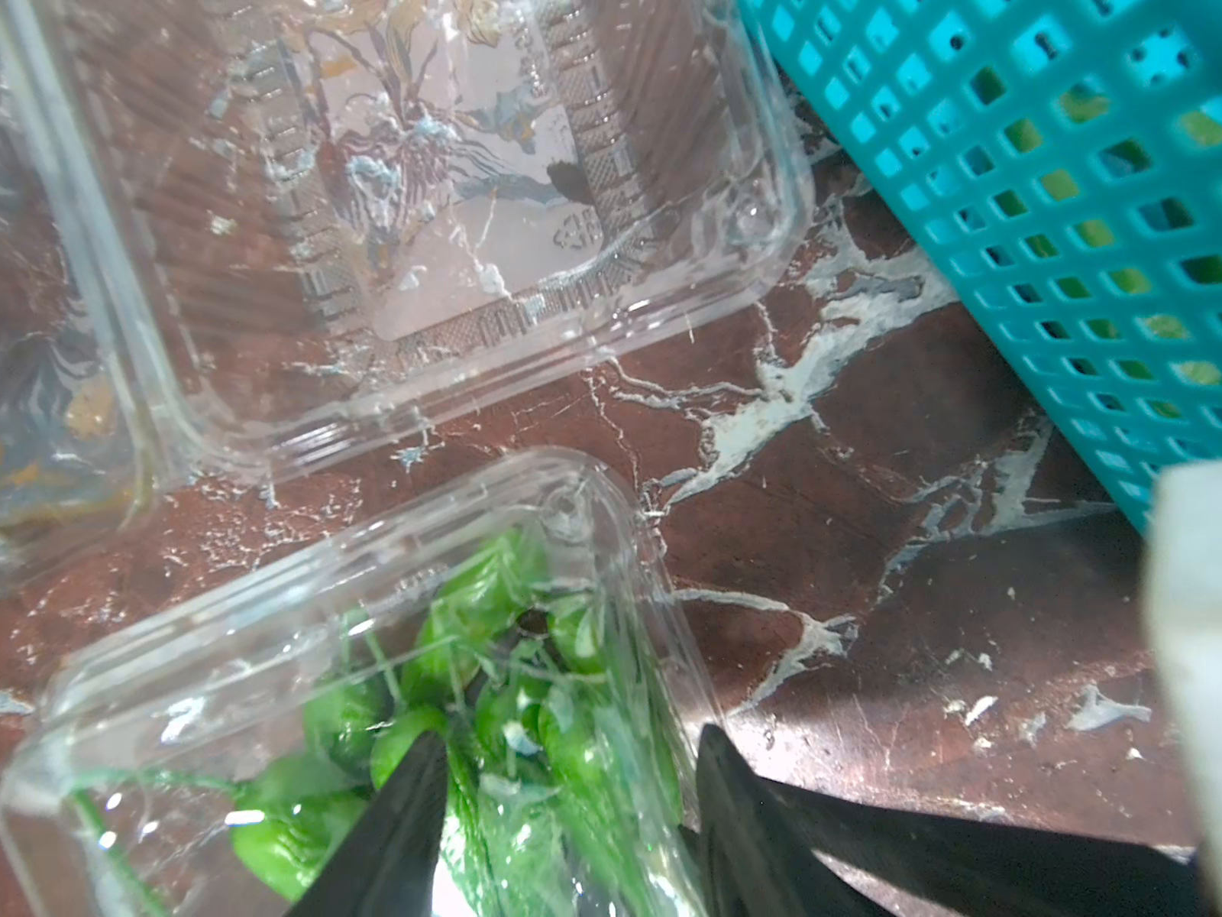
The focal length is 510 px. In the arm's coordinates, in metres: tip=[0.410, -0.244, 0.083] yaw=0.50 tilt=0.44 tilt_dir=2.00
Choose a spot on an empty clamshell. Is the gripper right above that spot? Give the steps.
Empty clamshell: pixel (441, 238)
Spot straight below the gripper: (561, 621)
Error right in the picture ≈ -0.036 m
Error up in the picture ≈ 0.110 m
Picture right, in the arm's axes = (cos(yaw), sin(yaw)) = (cos(0.50), sin(0.50)) = (0.878, 0.479)
Picture up, in the arm's axes = (-sin(yaw), cos(yaw)) = (-0.479, 0.878)
Move = error right × picture right + error up × picture up = -0.036 × (0.878, 0.479) + 0.110 × (-0.479, 0.878) = (-0.084, 0.079) m
New position = tip + move = (0.410, -0.244) + (-0.084, 0.079) = (0.326, -0.165) m
Length of the move = √((-0.084)² + 0.079²) = 0.115 m
Lined up (within 0.02 m)? 0.115 ≥ 0.02, so no
